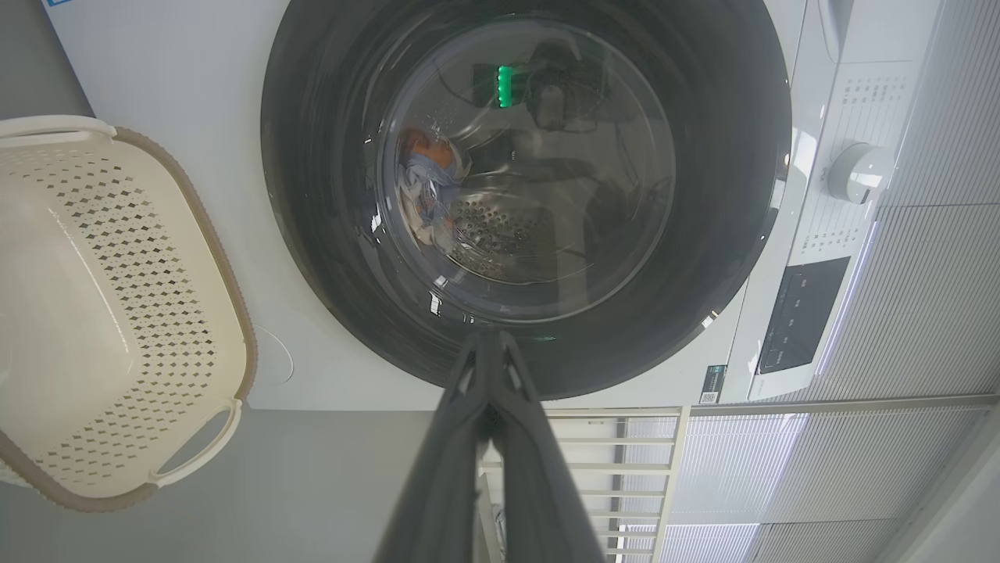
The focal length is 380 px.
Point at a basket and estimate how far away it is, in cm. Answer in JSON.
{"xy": [130, 349], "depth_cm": 41.5}
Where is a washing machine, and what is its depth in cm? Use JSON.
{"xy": [584, 174], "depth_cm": 39.1}
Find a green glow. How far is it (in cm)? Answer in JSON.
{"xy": [505, 71], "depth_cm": 34.7}
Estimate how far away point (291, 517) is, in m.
0.668
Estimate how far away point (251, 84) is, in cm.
34.0
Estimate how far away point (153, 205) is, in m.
0.361
